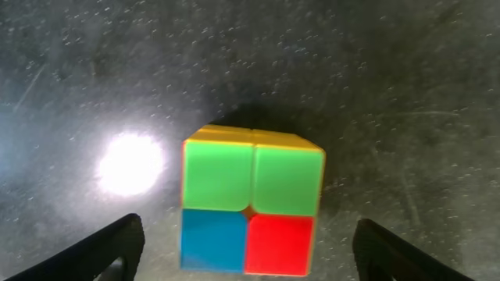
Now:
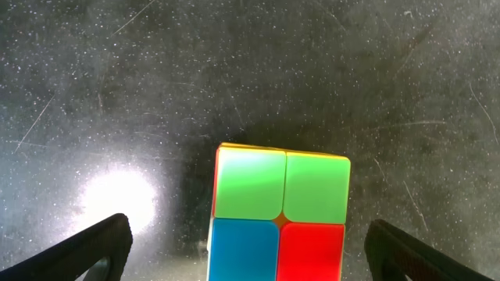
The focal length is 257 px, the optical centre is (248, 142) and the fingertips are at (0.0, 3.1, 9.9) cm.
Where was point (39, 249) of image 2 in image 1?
[39, 206]
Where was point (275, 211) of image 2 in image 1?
[243, 202]
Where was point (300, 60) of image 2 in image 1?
[303, 36]
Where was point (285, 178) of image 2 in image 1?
[253, 170]
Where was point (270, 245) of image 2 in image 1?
[238, 235]
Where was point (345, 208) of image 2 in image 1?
[316, 201]
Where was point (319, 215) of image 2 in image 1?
[292, 208]
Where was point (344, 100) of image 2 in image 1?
[347, 83]
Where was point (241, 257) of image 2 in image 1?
[207, 245]
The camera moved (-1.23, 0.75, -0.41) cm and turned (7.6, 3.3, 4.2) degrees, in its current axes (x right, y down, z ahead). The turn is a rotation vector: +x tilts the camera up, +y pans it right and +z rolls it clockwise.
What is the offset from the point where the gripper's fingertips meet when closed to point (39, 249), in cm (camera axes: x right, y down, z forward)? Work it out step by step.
In image 1: (39, 206)
Lens distortion: small
Corrected for the turn = (39, 206) rotated by (-7.6, -3.3, -4.2) degrees = (9, 266)
Parallax in x = 9 - 39 = -30 px
Pixels from centre = 9 - 248 = -239 px
Depth = (focal length * move right - pixels from centre * move ahead) / parallax = (257 * (-1.23) - (-239) * (-0.41)) / (-30) = (-316.11 - 97.99) / (-30) = -414.1 / (-30) = 13.8 cm
Right of the camera: about -11.4 cm
Down from the camera: about 5.8 cm
Offset = (right, down, depth) - fingertips = (-11.4, 5.8, 13.8) - (0.0, 3.1, 9.9) = (-11.4, 2.7, 3.9) cm
Between the fingers? no
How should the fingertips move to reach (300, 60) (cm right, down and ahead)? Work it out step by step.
In image 1: (303, 36)
Lens distortion: small
Corrected for the turn = (303, 36) rotated by (-7.6, -3.3, -4.2) degrees = (279, 72)
Parallax in x = 279 - 300 = -21 px
Pixels from centre = 279 - 248 = 31 px
Depth = (focal length * move right - pixels from centre * move ahead) / parallax = (257 * (-1.23) - 31 * (-0.41)) / (-21) = (-316.11 - (-12.71)) / (-21) = -303.4 / (-21) = 14.4 cm
Right of the camera = (x - centre x) * depth / focal length = (300 - 248) * 14.4 / 257 = 2.9 cm
Down from the camera = (y - centre y) * depth / focal length = (60 - 142) * 14.4 / 257 = -4.6 cm
Offset = (right, down, depth) - fingertips = (2.9, -4.6, 14.4) - (0.0, 3.1, 9.9) = (2.9, -7.7, 4.5) cm
Between the fingers? no
